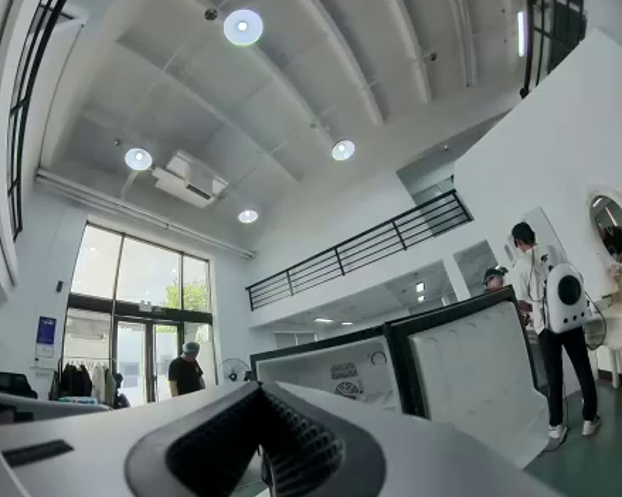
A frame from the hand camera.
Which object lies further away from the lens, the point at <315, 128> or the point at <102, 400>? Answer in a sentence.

The point at <315, 128> is further.

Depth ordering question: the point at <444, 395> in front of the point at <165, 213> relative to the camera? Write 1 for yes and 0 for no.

1

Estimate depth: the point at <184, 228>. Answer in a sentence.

The camera is 4.53 metres from the point at <184, 228>.

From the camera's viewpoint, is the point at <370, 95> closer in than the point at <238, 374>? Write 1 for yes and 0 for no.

0

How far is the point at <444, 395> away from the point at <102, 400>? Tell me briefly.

Close to 4.29 metres.

